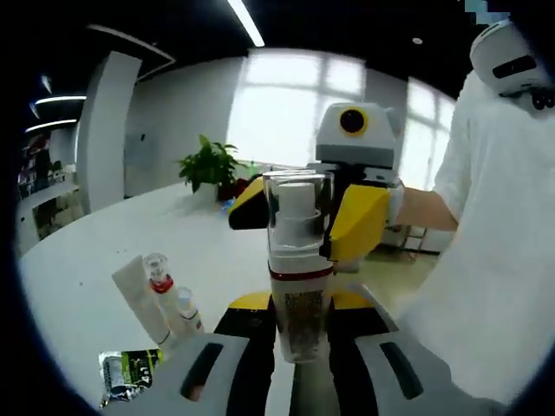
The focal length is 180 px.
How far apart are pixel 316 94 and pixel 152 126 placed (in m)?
2.60

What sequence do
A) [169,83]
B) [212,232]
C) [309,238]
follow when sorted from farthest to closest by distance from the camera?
[169,83], [212,232], [309,238]

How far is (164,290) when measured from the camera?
209mm

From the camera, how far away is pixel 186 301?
0.21 m

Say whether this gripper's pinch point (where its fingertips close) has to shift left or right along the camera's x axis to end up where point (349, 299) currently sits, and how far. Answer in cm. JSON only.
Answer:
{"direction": "right", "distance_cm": 3.2}

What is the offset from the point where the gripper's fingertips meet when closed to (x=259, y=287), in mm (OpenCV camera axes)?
(-88, 137, 310)

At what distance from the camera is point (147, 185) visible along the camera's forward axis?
91.59 inches

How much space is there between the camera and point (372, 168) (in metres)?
0.15

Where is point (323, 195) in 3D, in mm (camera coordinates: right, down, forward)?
(11, -7, 70)

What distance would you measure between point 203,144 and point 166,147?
1.98 metres

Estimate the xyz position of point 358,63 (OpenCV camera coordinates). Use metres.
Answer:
(0.856, -2.028, 1.752)

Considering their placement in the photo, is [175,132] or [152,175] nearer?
[175,132]

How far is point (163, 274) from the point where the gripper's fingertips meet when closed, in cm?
22.2

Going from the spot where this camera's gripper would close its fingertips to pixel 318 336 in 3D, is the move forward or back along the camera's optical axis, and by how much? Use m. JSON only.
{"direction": "back", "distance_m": 0.036}

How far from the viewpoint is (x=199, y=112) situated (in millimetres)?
2038

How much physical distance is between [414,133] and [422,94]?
2.214 ft

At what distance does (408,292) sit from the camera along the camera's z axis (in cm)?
156.7

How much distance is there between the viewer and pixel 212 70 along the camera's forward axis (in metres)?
1.85

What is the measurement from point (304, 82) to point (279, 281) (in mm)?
2521

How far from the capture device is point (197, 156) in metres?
0.89

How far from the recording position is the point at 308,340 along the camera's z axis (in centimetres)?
8.8

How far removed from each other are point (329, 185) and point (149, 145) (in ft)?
10.95

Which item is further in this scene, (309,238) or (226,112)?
(226,112)

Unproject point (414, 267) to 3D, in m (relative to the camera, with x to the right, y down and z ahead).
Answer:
(1.609, 0.728, 2.035)

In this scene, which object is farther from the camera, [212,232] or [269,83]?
[269,83]

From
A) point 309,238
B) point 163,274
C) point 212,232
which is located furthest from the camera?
point 212,232

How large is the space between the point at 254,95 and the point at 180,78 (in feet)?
4.57
